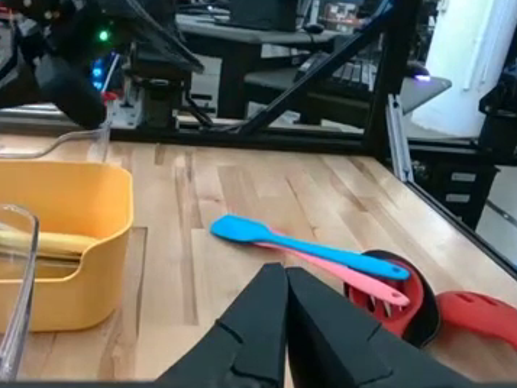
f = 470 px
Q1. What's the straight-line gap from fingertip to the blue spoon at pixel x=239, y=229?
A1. 0.386 m

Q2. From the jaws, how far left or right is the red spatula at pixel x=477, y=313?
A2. Right by 0.174 m

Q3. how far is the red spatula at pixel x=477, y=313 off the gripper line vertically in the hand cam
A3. Down by 0.152 m

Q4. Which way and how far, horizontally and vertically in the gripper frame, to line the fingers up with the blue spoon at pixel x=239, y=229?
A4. Left by 0.014 m / down by 0.140 m

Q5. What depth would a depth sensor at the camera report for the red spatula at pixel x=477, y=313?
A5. 0.367 m

